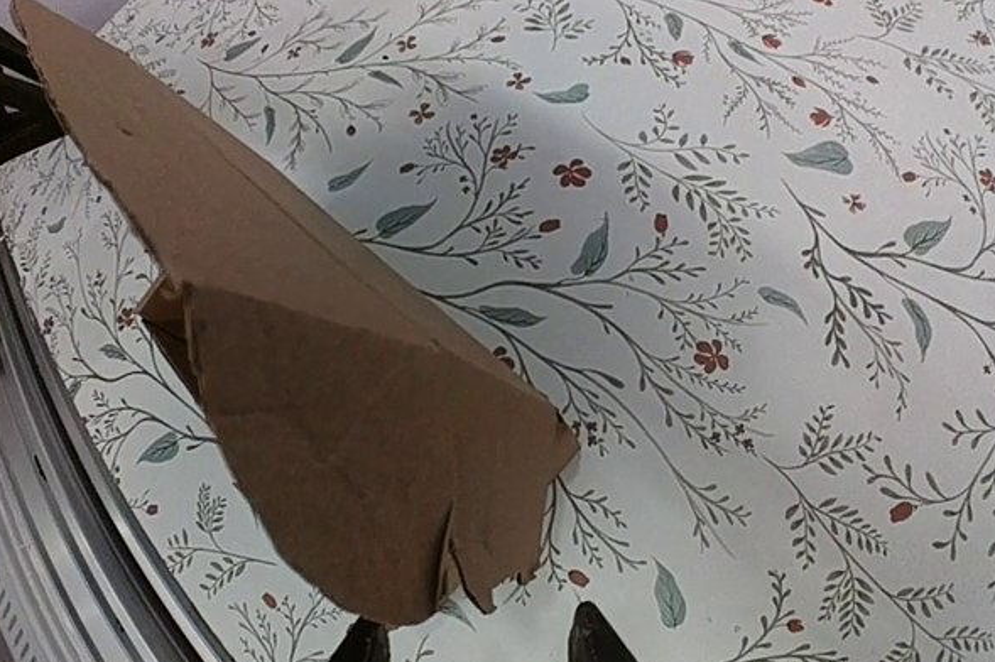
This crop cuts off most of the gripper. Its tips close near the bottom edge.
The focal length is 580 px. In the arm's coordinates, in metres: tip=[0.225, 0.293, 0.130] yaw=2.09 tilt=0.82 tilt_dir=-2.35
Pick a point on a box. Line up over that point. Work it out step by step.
Box: at (352, 439)
Where the gripper would land: (565, 578)
Gap right in the image ≈ -0.002 m
Gap up in the image ≈ 0.028 m
Image right, in the arm's axes = (cos(yaw), sin(yaw)) = (cos(2.09), sin(2.09)) = (-0.496, 0.868)
Image up, in the arm's axes = (-sin(yaw), cos(yaw)) = (-0.868, -0.496)
Move = gap right × image right + gap up × image up = -0.002 × (-0.496, 0.868) + 0.028 × (-0.868, -0.496) = (-0.023, -0.016) m
Goal = tip + move = (0.225, 0.293) + (-0.023, -0.016) = (0.202, 0.277) m
Length of the move = √((-0.023)² + (-0.016)²) = 0.028 m
Lined up already (within 0.02 m)? 0.028 ≥ 0.02, so no
